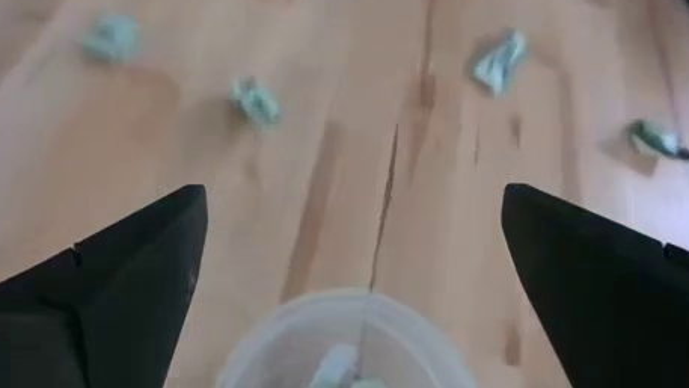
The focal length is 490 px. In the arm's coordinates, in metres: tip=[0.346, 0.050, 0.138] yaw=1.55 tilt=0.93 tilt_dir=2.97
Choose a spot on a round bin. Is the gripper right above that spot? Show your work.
Round bin: pixel (409, 357)
Spot straight below the gripper: (297, 311)
Error right in the picture: about 0.051 m
Error up in the picture: about -0.013 m
Picture right, in the arm's axes = (cos(yaw), sin(yaw)) = (cos(1.55), sin(1.55)) = (0.021, 1.000)
Picture up, in the arm's axes = (-sin(yaw), cos(yaw)) = (-1.000, 0.021)
Move = error right * picture right + error up * picture up = 0.051 * (0.021, 1.000) + (-0.013) * (-1.000, 0.021) = (0.014, 0.051) m
Goal = tip + move = (0.346, 0.050) + (0.014, 0.051) = (0.360, 0.101) m
Length of the move = sqrt(0.014^2 + 0.051^2) = 0.053 m
Lined up (within 0.02 m)? 0.053 >= 0.02, so no
